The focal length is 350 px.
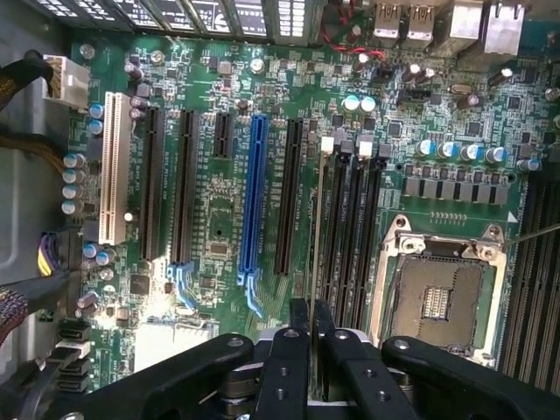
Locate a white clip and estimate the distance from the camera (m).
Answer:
(328,144), 0.184 m

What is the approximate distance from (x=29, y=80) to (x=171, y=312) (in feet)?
0.47

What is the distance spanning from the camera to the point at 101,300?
0.702ft

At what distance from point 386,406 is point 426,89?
0.18m

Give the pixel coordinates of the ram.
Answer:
(317, 227)

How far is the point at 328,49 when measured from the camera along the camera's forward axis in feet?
0.64

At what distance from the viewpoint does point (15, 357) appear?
198 millimetres

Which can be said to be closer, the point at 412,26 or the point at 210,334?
the point at 412,26

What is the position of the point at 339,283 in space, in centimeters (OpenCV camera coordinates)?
(3.6, 4.2, 20.7)

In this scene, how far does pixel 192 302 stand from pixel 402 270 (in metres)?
0.13

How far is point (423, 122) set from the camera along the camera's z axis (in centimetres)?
19.9

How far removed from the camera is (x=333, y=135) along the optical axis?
19.8cm

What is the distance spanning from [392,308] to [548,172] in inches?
4.68

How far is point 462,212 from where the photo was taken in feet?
0.67

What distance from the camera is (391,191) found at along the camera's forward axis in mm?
203

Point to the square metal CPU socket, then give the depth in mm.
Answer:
[437,290], 207 mm

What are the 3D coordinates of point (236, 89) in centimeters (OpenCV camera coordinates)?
(-2.5, -7.2, 19.9)

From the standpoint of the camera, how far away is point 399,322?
0.21 metres

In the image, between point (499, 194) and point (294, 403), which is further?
point (499, 194)

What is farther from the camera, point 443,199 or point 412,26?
point 443,199
